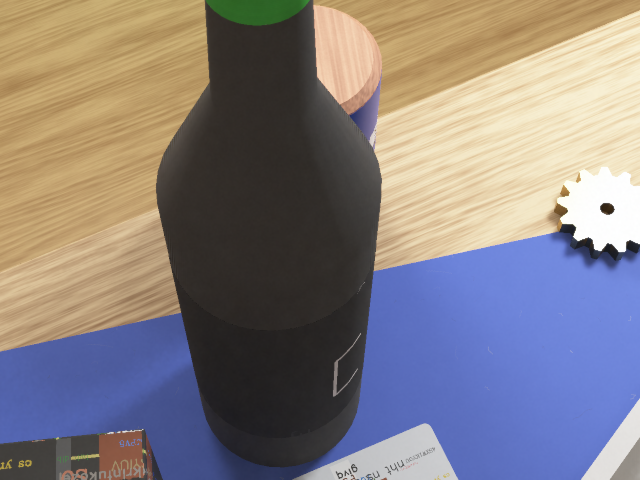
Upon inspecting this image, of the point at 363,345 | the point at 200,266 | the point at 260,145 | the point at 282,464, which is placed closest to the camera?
the point at 260,145

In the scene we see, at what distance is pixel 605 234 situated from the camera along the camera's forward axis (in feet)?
1.886

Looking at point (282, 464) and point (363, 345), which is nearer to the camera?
point (363, 345)

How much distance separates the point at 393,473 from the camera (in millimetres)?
521

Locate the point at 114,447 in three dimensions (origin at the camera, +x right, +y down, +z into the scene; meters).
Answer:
(-0.063, 0.064, 0.348)

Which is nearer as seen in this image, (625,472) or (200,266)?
(200,266)

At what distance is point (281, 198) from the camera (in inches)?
13.44

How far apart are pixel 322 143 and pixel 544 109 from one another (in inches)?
12.38

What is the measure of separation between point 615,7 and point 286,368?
1269 mm

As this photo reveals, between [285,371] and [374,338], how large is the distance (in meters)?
0.137

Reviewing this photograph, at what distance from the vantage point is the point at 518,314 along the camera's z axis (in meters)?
0.562

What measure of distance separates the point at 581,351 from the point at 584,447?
0.049 metres

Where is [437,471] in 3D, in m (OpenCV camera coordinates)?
(0.054, 0.107, 0.521)

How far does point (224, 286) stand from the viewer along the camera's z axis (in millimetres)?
369

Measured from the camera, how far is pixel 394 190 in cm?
59.8

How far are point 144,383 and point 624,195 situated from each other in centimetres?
26.3

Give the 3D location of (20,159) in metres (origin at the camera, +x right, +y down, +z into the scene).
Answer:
(-0.379, -0.102, 1.428)

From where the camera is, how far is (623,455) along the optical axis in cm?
44.9

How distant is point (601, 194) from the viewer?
58.7cm

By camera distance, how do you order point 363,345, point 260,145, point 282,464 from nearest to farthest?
point 260,145
point 363,345
point 282,464

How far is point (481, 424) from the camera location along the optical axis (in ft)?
1.752

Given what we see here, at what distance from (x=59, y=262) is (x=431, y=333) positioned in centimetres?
19.2

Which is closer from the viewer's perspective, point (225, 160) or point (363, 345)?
point (225, 160)
